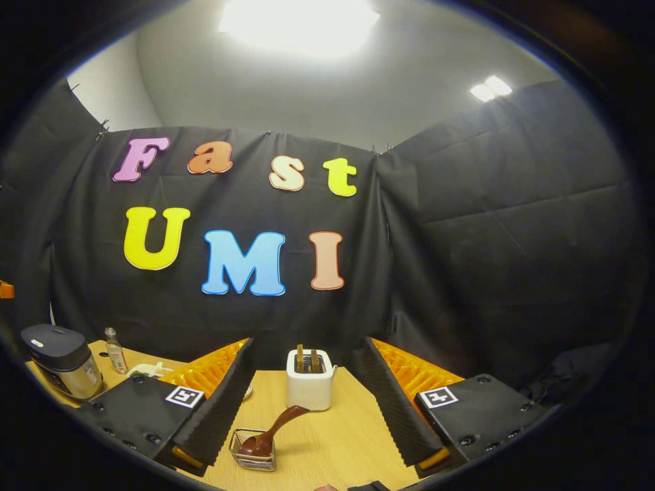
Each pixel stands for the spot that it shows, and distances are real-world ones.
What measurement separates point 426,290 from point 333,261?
47.4cm

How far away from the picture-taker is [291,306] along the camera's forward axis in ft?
3.183

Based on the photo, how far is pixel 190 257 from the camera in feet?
2.740

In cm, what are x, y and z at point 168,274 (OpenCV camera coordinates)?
(-68.7, 14.2, 77.2)

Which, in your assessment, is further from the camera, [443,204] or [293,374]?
[443,204]

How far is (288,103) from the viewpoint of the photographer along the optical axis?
176.3cm

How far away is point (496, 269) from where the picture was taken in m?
0.609

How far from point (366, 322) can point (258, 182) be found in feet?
3.170

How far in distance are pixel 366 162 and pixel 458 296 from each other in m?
1.045

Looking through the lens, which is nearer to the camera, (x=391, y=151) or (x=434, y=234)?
(x=434, y=234)

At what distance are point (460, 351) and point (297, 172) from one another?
126.7cm

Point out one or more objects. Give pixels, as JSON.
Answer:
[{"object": "chopstick holder", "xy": [252, 451]}]

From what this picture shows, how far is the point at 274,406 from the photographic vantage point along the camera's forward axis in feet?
1.531

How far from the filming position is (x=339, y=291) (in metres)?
1.075

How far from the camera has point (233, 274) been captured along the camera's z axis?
89.4 centimetres

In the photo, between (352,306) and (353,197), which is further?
(353,197)

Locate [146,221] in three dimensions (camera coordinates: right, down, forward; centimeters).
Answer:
(-81.7, -13.1, 74.5)

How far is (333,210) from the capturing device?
1155mm
